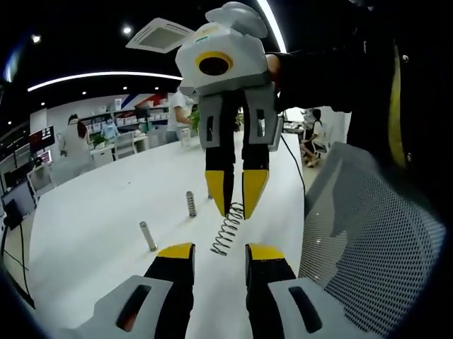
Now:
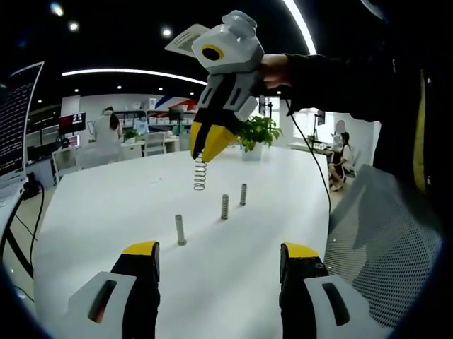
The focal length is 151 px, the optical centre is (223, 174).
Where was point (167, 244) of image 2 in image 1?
[142, 251]
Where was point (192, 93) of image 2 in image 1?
[156, 88]
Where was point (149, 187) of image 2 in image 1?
[119, 193]
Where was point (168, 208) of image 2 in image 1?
[138, 213]
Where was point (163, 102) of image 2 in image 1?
[128, 101]
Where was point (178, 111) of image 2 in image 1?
[145, 108]
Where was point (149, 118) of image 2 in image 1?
[116, 119]
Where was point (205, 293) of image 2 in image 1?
hidden
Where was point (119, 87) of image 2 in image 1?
[84, 92]
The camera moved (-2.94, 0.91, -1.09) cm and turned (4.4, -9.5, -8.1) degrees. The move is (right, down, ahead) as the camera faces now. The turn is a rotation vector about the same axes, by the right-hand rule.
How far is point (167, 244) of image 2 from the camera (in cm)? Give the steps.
Same point in image 1: (142, 251)
Lens distortion: too large to triangulate
Depth by eye ≈ 23.3 cm
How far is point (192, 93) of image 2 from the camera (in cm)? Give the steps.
Same point in image 1: (156, 88)
Lens distortion: too large to triangulate
Depth by eye ≈ 575.7 cm
